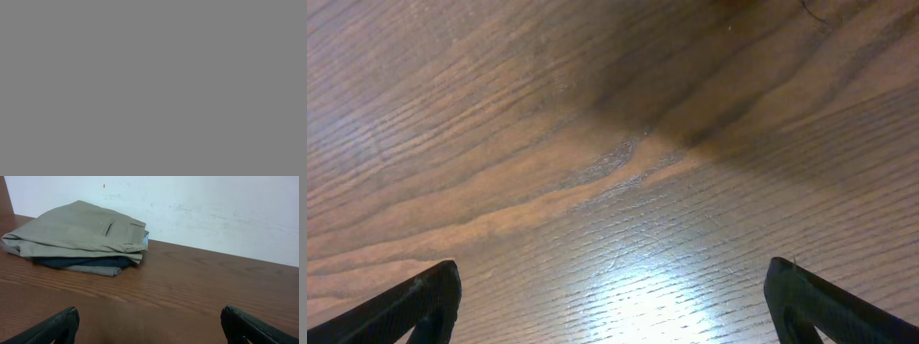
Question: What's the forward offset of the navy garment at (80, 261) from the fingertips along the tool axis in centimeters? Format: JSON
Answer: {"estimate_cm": 24.5}

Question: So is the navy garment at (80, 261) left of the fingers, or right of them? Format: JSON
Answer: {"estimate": "left"}

